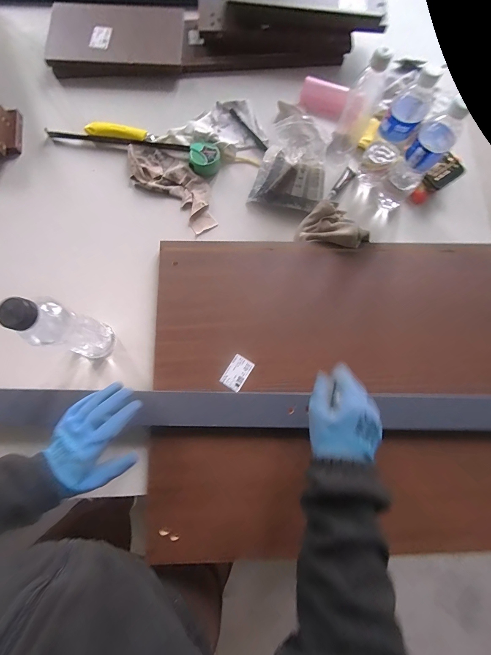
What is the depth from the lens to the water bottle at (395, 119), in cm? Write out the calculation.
Edge pixels: (438, 66), (361, 184)
True span parallel to the image plane ~ 27.3 cm
Span in pixels = sqrt((438 - 361)**2 + (184 - 66)**2) = 141 px
Focal length ~ 290 px
Depth = focal length * true span / span in pixels = 290 * 27.3 / 141 = 56.1 cm
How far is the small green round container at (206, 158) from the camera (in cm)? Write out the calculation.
Edge pixels: (204, 142), (204, 178)
True span parallel to the image plane ~ 7.8 cm
Span in pixels = 178 - 142 = 36 px
Depth = focal length * true span / span in pixels = 290 * 7.8 / 36 = 62.8 cm
